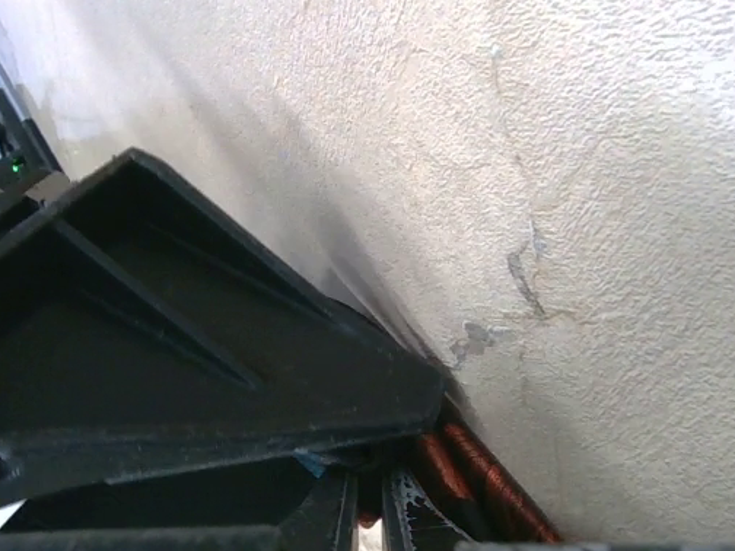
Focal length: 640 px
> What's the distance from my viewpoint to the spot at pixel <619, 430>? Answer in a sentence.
The z-distance from the camera to the spot at pixel <619, 430> is 9.7 centimeters.
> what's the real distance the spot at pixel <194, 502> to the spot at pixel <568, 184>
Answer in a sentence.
From the spot at pixel <194, 502> to the spot at pixel <568, 184> it is 11.4 centimeters.
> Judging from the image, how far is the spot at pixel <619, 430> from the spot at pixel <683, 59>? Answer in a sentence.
Measured in 3D, the distance from the spot at pixel <619, 430> to the spot at pixel <683, 59> is 5.5 centimeters.
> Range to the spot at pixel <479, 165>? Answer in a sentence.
The spot at pixel <479, 165> appears at a camera distance of 10.3 centimeters.
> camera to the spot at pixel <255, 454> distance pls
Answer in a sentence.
Seen from the camera, the spot at pixel <255, 454> lies at a depth of 11.4 centimeters.
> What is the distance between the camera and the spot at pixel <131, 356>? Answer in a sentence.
From the lens, the spot at pixel <131, 356> is about 11.7 centimeters away.
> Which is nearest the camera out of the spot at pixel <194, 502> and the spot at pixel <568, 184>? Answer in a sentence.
Between the spot at pixel <194, 502> and the spot at pixel <568, 184>, the lens is nearest to the spot at pixel <568, 184>.
